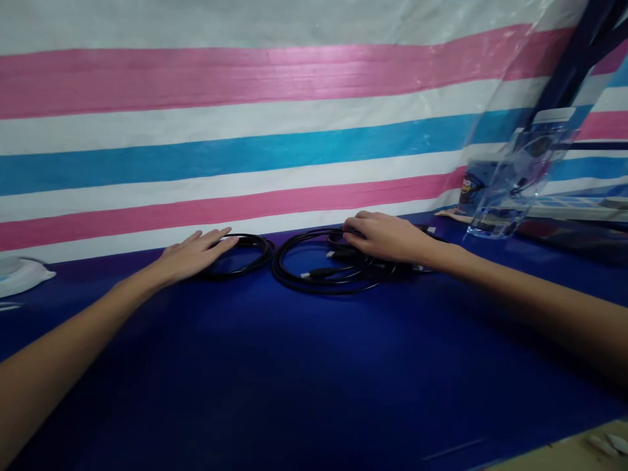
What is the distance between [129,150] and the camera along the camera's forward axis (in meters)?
0.322

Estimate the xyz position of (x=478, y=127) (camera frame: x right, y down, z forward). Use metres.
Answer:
(0.333, -0.291, 0.422)

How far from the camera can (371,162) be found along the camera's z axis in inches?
16.02

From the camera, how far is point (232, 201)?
434mm

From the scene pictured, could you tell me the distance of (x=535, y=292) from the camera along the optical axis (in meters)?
0.165

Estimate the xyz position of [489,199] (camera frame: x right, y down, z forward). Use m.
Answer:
(0.308, -0.083, 0.369)

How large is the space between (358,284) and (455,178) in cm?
43.5

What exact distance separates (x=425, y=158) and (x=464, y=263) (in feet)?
1.123

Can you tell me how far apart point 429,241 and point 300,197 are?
301 mm

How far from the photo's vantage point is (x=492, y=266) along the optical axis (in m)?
0.187

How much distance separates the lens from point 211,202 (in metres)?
0.430

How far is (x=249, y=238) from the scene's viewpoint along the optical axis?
37.9 centimetres

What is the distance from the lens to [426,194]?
0.477 meters

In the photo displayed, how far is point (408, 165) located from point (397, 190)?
0.070m

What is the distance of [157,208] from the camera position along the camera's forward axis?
1.376 feet

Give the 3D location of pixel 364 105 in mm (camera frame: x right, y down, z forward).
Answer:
(88, -300, 356)
